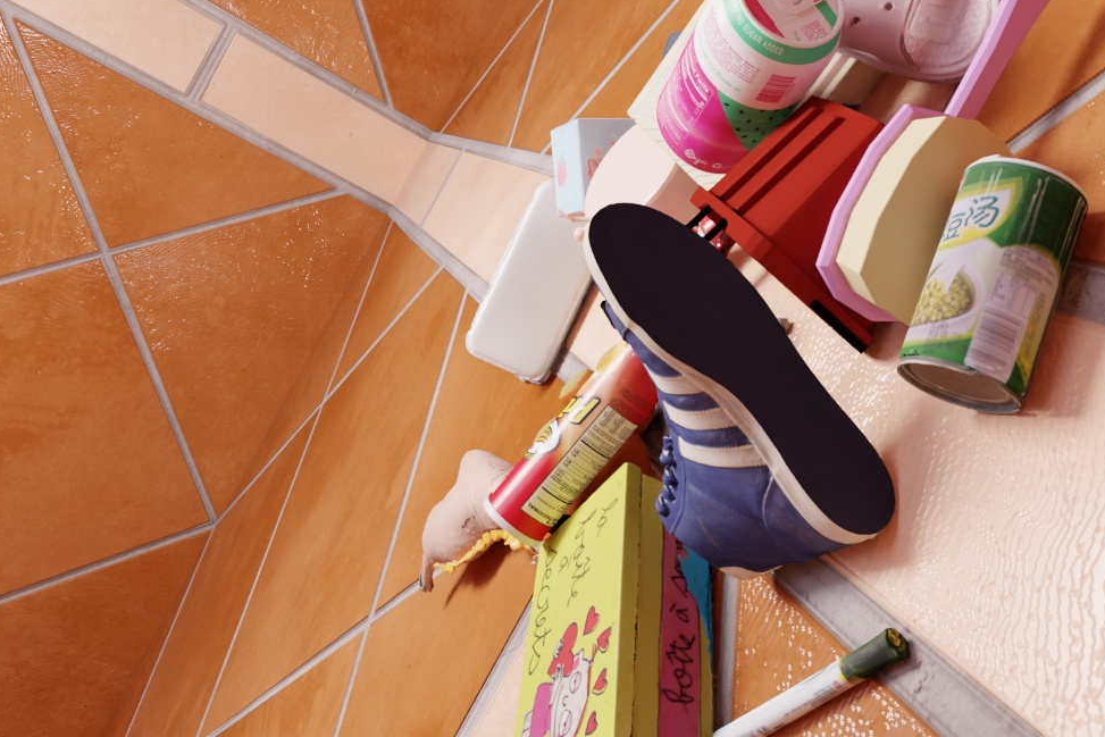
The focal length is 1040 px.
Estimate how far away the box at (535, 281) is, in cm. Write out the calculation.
Edges: (553, 184), (473, 356)
Physical size across the view: about 20.7 cm
Size in the image = sqrt((553 - 473)^2 + (356 - 184)^2) = 190 px
Distance from the camera = focal length * physical size / size in the image = 1040 * 20.7 / 190 = 113.3 cm
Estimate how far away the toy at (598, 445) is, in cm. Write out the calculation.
Edges: (642, 365), (532, 515)
Physical size across the view: about 14.9 cm
Size in the image = sqrt((642 - 532)^2 + (515 - 365)^2) = 186 px
Distance from the camera = focal length * physical size / size in the image = 1040 * 14.9 / 186 = 83.3 cm
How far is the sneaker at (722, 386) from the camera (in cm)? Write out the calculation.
Edges: (601, 208), (852, 545)
Physical size across the view: about 24.7 cm
Size in the image = sqrt((852 - 601)^2 + (545 - 208)^2) = 420 px
Distance from the camera = focal length * physical size / size in the image = 1040 * 24.7 / 420 = 61.2 cm
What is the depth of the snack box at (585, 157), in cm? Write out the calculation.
Edges: (624, 117), (569, 218)
Physical size across the view: about 11.8 cm
Size in the image = sqrt((624 - 569)^2 + (218 - 117)^2) = 115 px
Distance from the camera = focal length * physical size / size in the image = 1040 * 11.8 / 115 = 106.7 cm
